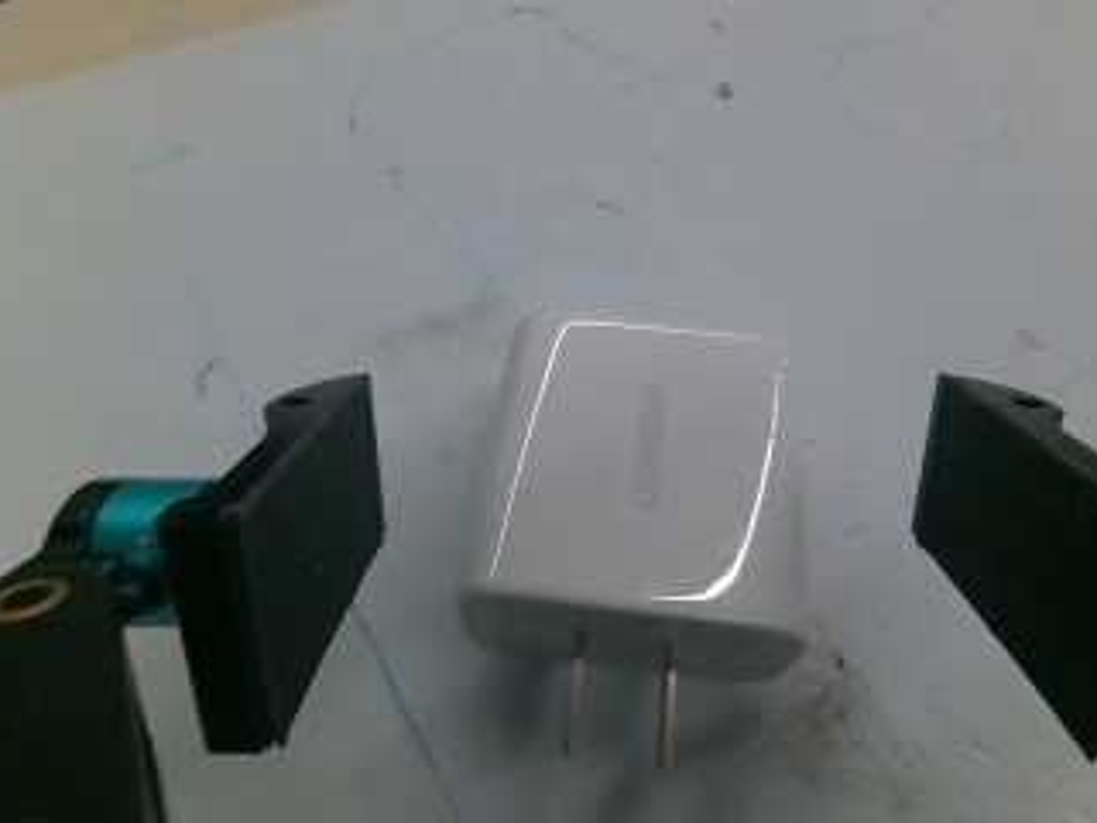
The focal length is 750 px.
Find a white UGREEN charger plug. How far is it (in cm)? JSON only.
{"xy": [639, 529], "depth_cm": 10.2}
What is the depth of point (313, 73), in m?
0.201
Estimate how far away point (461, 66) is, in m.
0.205
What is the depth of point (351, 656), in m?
0.115
